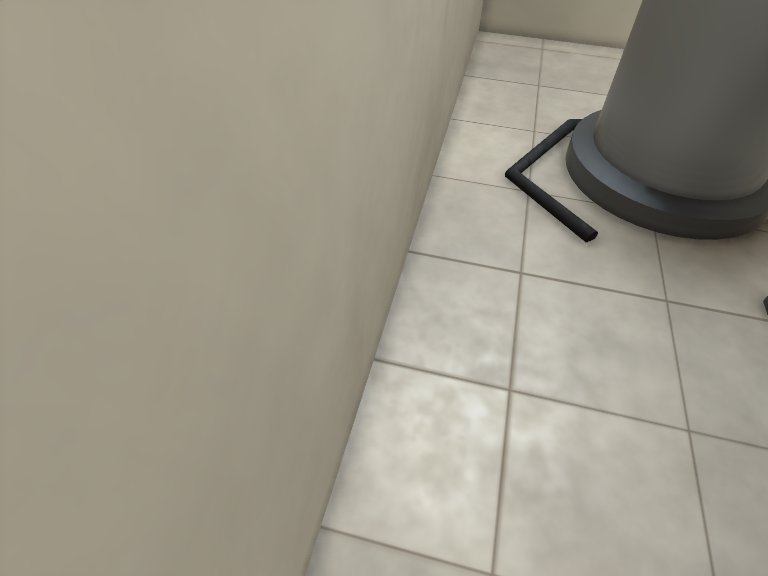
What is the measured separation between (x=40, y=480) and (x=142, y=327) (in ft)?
0.214

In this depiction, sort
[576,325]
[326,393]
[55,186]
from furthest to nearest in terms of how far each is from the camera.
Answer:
1. [576,325]
2. [326,393]
3. [55,186]

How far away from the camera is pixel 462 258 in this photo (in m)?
1.112

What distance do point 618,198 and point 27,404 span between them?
1.262m

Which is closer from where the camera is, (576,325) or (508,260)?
(576,325)

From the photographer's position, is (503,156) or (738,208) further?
(503,156)

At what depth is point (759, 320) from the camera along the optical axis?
101.4cm

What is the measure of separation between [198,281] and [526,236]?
101.7 cm

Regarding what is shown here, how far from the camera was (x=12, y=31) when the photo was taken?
0.428 feet

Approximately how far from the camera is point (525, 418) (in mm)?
854

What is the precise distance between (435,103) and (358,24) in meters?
0.676

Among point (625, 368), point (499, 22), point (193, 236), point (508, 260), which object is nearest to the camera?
point (193, 236)

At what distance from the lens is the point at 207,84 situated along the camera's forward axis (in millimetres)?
222

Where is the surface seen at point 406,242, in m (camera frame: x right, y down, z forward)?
(0.047, -0.096, 1.054)

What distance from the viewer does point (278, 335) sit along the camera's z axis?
1.252 ft

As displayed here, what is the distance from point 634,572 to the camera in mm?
700

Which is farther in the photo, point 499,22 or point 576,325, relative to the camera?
point 499,22

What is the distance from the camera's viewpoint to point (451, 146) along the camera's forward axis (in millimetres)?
1414

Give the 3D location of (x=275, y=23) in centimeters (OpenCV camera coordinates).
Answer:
(-5.9, -14.5, 27.4)

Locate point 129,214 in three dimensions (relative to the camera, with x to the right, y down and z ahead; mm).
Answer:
(-96, -28, 189)

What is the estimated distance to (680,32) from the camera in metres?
0.983

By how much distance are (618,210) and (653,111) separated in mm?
232

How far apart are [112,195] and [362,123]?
356mm
